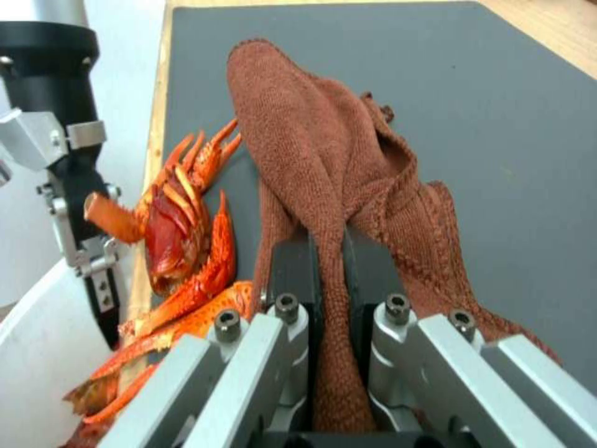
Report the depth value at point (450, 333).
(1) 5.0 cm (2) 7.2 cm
2
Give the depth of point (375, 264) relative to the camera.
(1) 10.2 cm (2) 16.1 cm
1
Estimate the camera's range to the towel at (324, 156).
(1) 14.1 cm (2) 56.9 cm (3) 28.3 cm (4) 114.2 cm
1
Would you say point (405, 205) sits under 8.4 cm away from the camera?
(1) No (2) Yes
1
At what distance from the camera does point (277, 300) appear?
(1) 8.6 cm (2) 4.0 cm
1
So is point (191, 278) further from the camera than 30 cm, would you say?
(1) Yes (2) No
2
